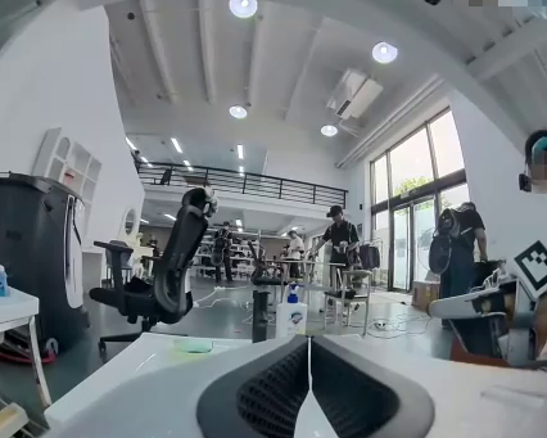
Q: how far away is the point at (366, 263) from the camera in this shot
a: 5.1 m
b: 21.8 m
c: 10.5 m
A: a: 5.1 m
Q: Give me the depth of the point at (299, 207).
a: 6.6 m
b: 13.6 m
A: a: 6.6 m
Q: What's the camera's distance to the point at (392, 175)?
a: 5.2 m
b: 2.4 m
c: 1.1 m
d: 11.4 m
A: a: 5.2 m
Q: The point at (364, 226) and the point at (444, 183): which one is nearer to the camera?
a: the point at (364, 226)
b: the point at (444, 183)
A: b: the point at (444, 183)
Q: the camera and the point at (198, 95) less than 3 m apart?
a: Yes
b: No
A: b: No
